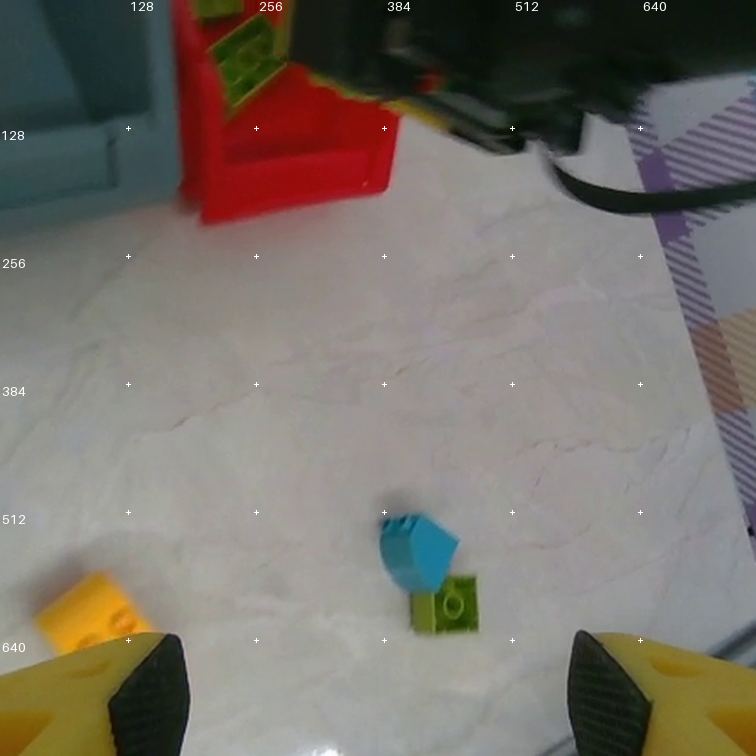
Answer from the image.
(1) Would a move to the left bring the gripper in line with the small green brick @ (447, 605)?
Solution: no
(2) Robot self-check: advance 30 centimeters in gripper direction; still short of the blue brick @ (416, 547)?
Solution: no
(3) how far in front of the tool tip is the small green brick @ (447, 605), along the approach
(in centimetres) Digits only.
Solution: 22.6
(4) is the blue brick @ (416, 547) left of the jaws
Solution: no
